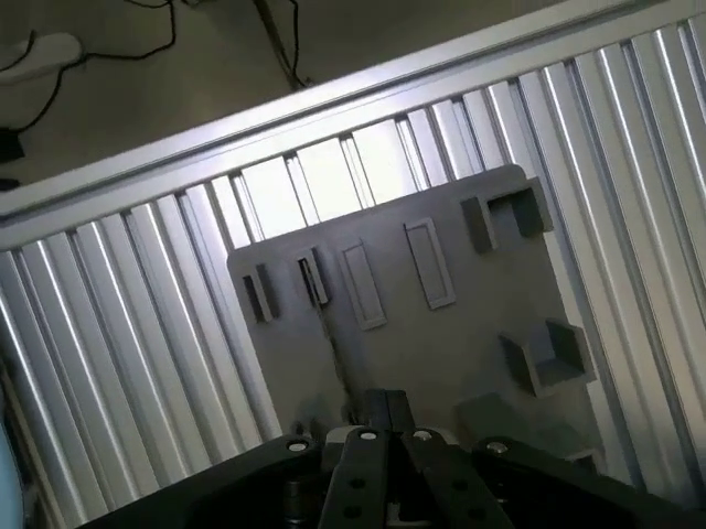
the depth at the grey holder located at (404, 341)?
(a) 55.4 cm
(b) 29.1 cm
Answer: b
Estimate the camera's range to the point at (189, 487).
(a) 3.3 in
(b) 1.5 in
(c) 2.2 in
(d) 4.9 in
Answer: a
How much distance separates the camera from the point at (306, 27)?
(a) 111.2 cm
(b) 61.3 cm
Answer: a
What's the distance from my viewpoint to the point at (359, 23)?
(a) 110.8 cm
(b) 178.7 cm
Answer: a
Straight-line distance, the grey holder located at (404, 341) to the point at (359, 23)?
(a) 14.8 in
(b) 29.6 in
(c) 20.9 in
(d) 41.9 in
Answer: d
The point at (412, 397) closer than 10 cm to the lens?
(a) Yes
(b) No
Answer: b
